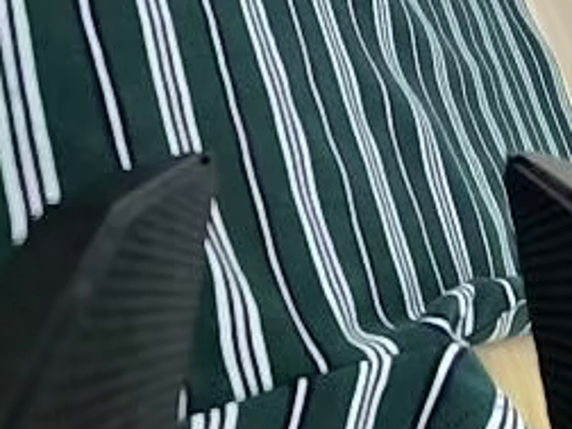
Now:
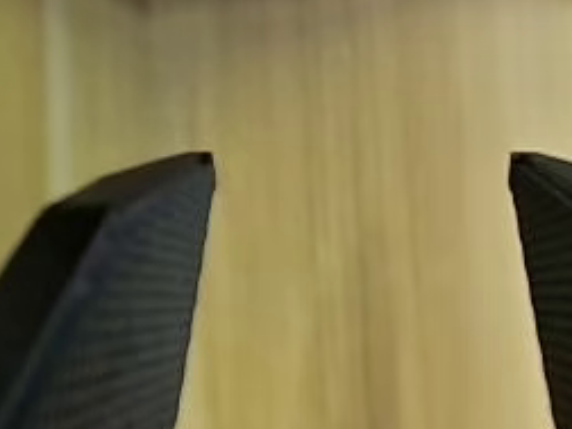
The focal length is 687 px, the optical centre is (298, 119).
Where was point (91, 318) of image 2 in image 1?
on the gripper
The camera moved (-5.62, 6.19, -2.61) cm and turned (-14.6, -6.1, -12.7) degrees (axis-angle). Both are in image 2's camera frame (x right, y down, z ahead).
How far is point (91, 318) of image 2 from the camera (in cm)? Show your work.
Same point in image 1: it moves with the camera, so can't triangulate
Estimated depth ~ 6.4 cm
